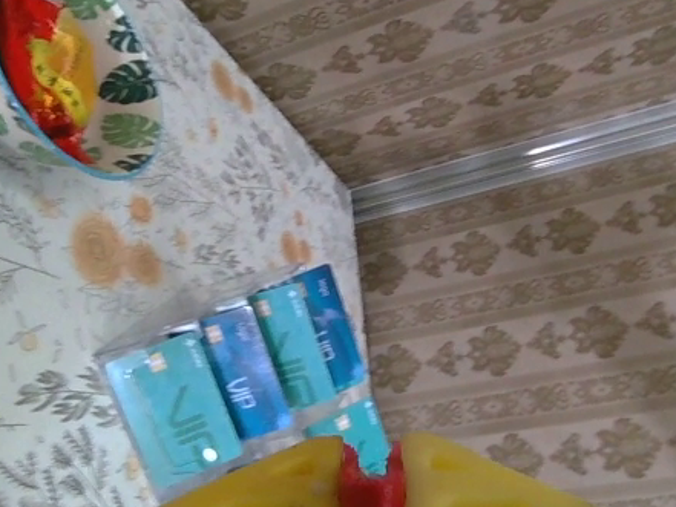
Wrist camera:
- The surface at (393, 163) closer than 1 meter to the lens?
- yes
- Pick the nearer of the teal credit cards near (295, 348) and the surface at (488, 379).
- That's the teal credit cards near (295, 348).
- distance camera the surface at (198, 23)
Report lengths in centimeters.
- That's 55.3 centimeters.
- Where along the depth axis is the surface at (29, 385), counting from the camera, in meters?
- Looks like 0.302 meters.
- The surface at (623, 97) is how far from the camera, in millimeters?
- Somewhere near 750 millimeters.
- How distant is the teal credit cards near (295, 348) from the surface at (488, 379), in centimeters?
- Around 44.6 centimeters, point to point.
